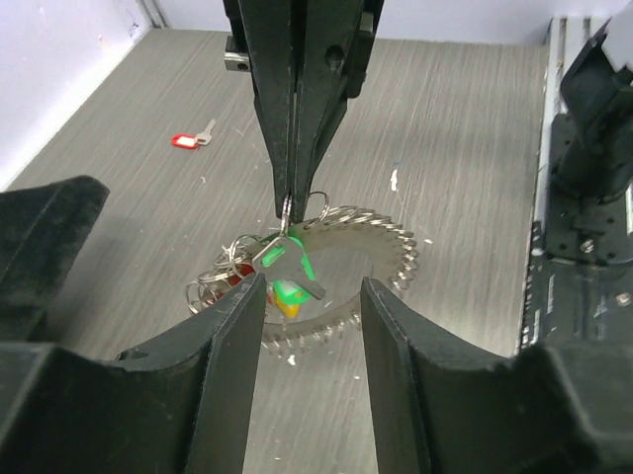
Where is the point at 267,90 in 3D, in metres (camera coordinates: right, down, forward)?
(-0.021, -0.064, 0.168)

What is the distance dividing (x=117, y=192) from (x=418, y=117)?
42.0 centimetres

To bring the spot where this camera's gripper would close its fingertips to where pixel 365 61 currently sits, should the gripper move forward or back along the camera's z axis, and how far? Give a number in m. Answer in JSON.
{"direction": "forward", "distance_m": 0.047}

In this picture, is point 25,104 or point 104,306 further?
point 25,104

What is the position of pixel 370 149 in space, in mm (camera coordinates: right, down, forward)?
(68, -113, 492)

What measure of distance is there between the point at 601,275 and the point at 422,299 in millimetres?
165

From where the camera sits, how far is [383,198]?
44.8cm

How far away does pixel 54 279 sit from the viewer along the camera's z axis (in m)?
0.346

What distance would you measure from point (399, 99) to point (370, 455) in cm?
43.6

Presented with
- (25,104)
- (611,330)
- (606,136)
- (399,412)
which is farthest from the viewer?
(25,104)

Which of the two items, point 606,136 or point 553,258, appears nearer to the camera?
point 606,136

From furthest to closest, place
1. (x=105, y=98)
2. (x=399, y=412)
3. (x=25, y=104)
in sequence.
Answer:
(x=105, y=98) > (x=25, y=104) > (x=399, y=412)

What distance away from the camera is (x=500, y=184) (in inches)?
17.01

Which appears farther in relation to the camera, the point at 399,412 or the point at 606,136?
the point at 606,136

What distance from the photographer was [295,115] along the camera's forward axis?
17.5 cm

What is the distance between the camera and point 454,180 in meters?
0.446

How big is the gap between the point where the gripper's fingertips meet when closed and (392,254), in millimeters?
96

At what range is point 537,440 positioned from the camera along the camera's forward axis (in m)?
0.037

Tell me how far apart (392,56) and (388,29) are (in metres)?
0.088

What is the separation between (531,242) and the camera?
0.389 metres

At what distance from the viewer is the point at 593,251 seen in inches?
14.33

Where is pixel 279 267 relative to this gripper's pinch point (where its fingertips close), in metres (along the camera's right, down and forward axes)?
(-0.016, -0.003, 0.046)

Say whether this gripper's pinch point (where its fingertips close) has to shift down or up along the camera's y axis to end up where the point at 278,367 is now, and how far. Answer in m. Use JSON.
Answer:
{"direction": "down", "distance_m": 0.105}

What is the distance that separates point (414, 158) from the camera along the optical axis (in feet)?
1.552

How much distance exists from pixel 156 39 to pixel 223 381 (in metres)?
0.821

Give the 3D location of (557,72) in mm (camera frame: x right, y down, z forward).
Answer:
(322, -222, 512)

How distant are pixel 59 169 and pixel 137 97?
171 millimetres
